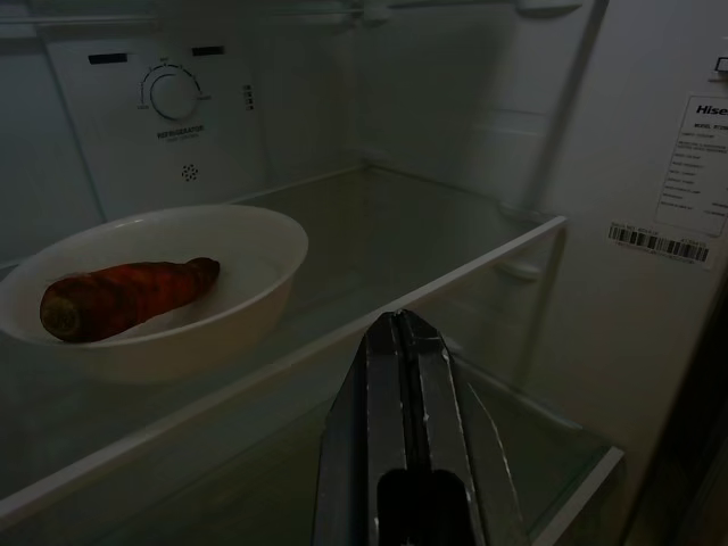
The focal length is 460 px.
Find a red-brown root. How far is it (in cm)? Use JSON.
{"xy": [118, 298], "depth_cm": 20.2}
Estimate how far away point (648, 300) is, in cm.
37.7
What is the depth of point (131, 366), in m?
0.201
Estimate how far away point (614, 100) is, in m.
0.348
